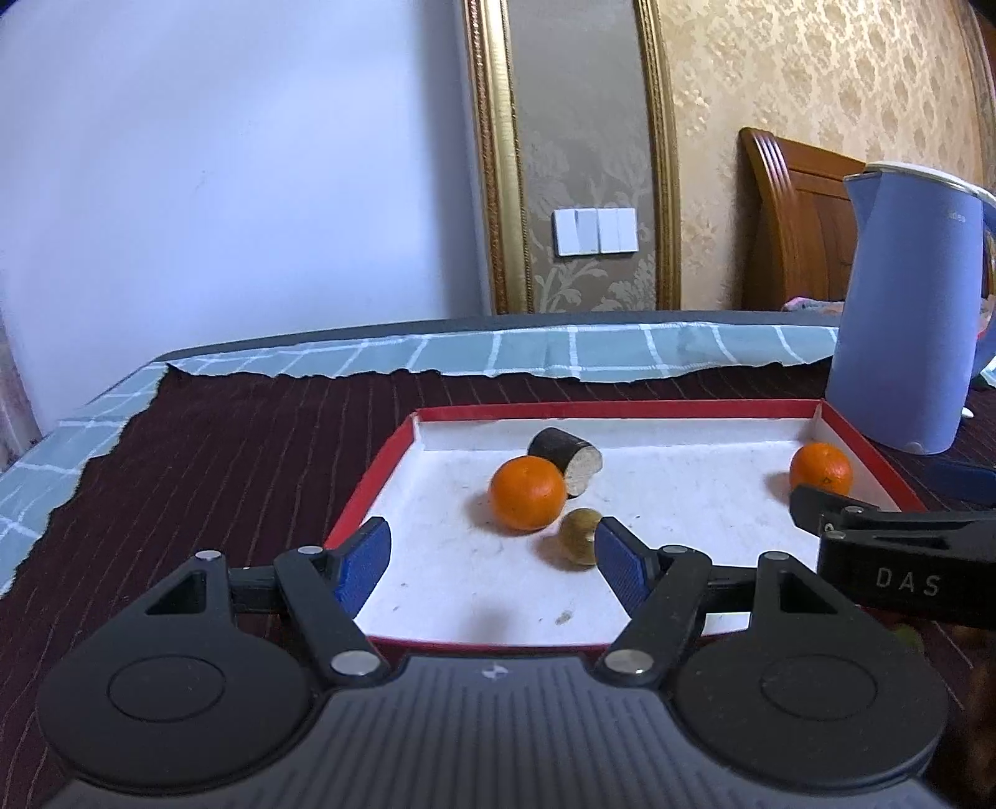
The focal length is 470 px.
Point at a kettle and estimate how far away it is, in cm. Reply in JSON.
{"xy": [894, 386], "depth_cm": 27.5}
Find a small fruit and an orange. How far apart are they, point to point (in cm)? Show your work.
Small fruit: pixel (576, 534), depth ≈ 23.1 cm
Orange: pixel (527, 493), depth ≈ 24.9 cm
Offset in the image plane ≈ 3.0 cm
Depth offset = 24.9 - 23.1 = 1.8 cm
Total distance = √(offset in the image plane² + depth offset²) = √(3.0² + 1.8²) = 3.5 cm
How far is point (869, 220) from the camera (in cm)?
26.4
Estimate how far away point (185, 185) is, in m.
0.728
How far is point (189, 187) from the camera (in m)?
0.732
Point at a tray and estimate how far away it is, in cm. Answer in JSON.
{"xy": [693, 473], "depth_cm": 29.1}
